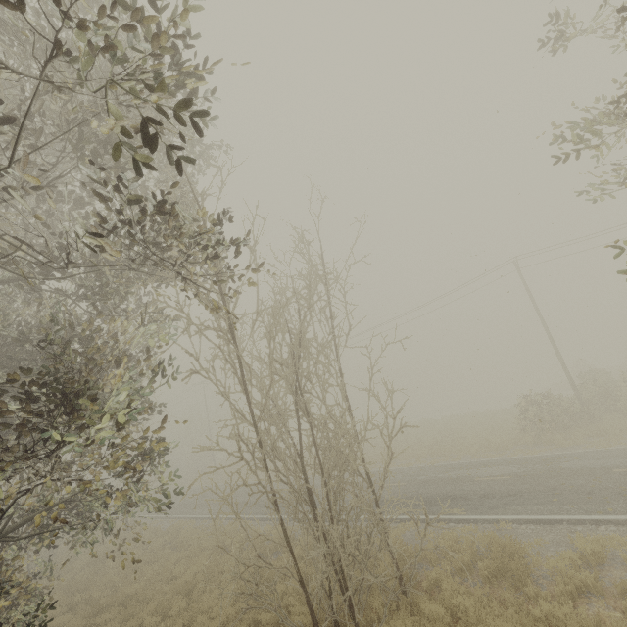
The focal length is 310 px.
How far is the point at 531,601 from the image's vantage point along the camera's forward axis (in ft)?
23.5

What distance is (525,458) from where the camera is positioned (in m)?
15.7

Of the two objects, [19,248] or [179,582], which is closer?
[19,248]

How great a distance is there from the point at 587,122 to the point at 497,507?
39.6ft

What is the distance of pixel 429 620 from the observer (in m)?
7.19

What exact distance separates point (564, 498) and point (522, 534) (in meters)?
2.45

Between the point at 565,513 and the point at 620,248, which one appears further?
the point at 565,513

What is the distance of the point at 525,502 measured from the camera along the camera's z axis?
36.8 feet

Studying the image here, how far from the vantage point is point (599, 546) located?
7.61 metres

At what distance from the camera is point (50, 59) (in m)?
2.49

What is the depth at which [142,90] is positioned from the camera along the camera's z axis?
246 cm

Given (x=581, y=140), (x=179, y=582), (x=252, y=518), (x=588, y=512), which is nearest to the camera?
(x=581, y=140)

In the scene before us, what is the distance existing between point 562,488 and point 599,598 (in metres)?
5.57

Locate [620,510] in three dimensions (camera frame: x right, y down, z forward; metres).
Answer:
(9.08, 5.83, 9.27)

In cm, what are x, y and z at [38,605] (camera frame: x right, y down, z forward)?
(-502, 534, 572)

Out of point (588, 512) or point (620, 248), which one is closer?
point (620, 248)

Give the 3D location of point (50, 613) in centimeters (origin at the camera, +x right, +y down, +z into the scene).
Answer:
(-983, 1122, 1171)

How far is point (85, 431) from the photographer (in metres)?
8.25

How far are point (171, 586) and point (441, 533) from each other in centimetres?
967

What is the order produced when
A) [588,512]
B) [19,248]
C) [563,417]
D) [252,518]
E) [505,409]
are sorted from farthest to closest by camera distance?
1. [505,409]
2. [563,417]
3. [252,518]
4. [588,512]
5. [19,248]
